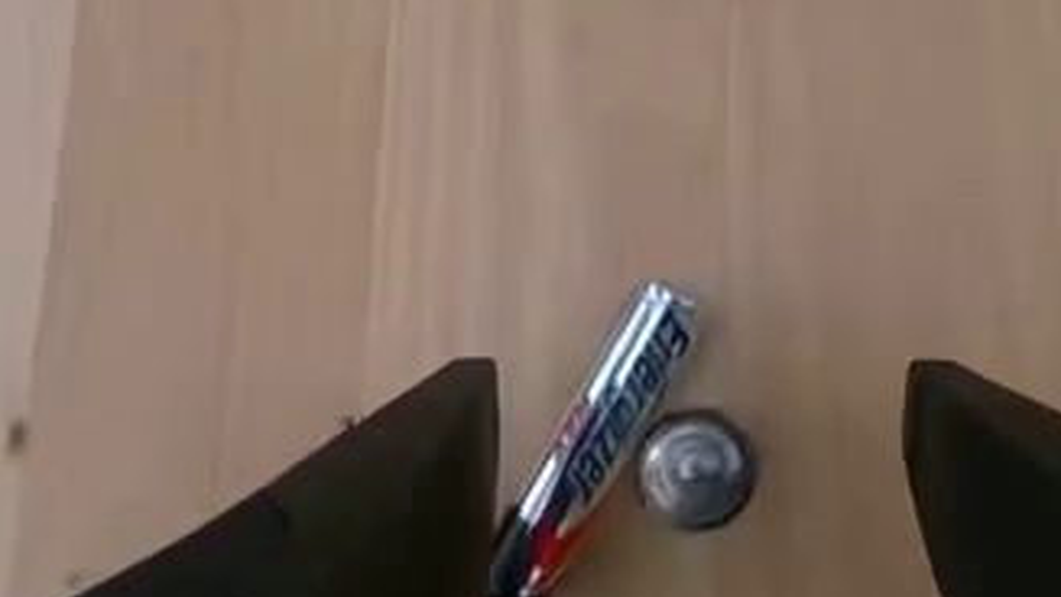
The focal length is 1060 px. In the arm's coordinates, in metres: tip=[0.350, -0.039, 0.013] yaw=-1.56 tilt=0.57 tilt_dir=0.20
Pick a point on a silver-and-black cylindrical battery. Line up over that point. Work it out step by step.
Silver-and-black cylindrical battery: pixel (695, 452)
Going straight down, the gripper lands at: (731, 413)
Error right in the image ≈ -0.004 m
Error up in the image ≈ -0.005 m
Image right, in the arm's axes = (cos(yaw), sin(yaw)) = (cos(-1.56), sin(-1.56)) = (0.011, -1.000)
Image up, in the arm's axes = (-sin(yaw), cos(yaw)) = (1.000, 0.011)
Move = error right · image right + error up · image up = -0.004 · (0.011, -1.000) + (-0.005) · (1.000, 0.011) = (-0.005, 0.004) m
New position = tip + move = (0.350, -0.039) + (-0.005, 0.004) = (0.345, -0.035) m
Distance to move = √((-0.005)² + 0.004²) = 0.006 m
Lined up to begin with (within 0.02 m)? 0.006 < 0.02, so yes
